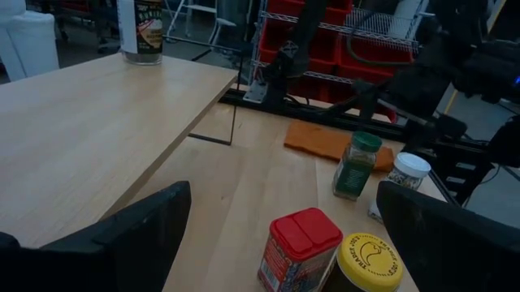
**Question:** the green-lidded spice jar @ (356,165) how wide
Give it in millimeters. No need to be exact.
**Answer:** roughly 48 mm

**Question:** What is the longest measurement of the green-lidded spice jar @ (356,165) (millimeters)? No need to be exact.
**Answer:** roughly 113 mm

